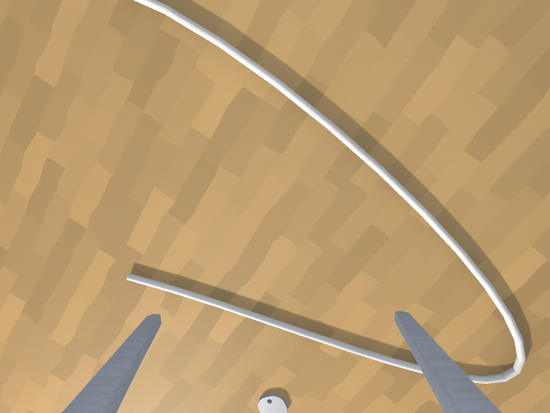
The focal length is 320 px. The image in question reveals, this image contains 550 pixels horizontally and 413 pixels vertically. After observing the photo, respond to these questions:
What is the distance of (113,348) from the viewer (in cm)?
25.9

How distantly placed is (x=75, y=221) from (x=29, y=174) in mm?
44

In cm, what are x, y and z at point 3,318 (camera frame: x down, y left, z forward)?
(9.1, 22.1, 26.2)

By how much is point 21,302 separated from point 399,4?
1.105ft

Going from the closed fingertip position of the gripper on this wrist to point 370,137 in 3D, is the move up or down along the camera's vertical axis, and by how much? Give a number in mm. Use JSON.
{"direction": "up", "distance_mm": 76}

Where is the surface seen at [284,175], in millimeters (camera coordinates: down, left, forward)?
(-20, -6, 208)

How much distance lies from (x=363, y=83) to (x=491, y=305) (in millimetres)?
168

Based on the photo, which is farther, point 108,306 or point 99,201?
point 108,306

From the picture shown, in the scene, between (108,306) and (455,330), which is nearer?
(455,330)

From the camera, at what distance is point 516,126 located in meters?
0.187

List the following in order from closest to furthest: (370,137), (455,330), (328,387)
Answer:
(370,137), (455,330), (328,387)

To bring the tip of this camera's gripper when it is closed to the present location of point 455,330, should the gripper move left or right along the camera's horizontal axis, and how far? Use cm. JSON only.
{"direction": "right", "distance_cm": 12.4}

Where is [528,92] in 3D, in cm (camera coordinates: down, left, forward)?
(-6.4, -14.2, 18.2)

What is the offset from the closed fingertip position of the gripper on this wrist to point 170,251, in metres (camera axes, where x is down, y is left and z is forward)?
(-0.002, 0.075, 0.132)

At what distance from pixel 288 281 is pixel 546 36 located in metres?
0.206

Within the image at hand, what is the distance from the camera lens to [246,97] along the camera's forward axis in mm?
198

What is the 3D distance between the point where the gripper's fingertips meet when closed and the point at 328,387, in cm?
18.6

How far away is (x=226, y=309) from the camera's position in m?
0.233

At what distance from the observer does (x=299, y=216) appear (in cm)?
21.4

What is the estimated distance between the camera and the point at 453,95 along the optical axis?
18.6 centimetres

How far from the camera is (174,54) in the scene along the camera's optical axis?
196mm

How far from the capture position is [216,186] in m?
0.215

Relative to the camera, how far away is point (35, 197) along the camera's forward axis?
0.758ft

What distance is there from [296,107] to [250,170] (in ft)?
0.159

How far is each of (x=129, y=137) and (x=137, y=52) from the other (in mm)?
52

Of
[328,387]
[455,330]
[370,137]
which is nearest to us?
[370,137]
